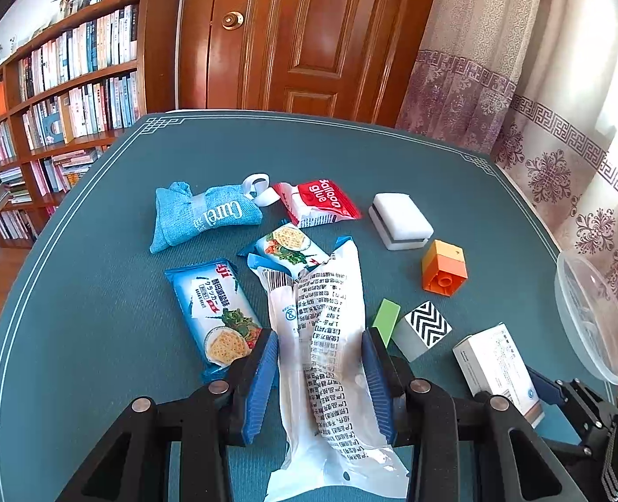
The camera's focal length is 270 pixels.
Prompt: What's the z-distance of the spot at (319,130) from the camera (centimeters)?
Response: 42.9 centimeters

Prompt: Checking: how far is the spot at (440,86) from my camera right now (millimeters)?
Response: 542 millimeters

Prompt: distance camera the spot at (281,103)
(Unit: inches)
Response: 34.5 inches

